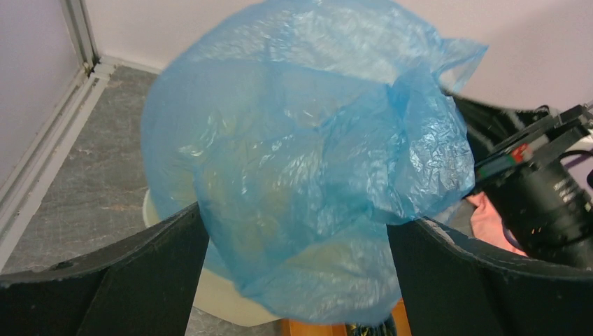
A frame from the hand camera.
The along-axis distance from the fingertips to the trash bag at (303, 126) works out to 1.1 inches.
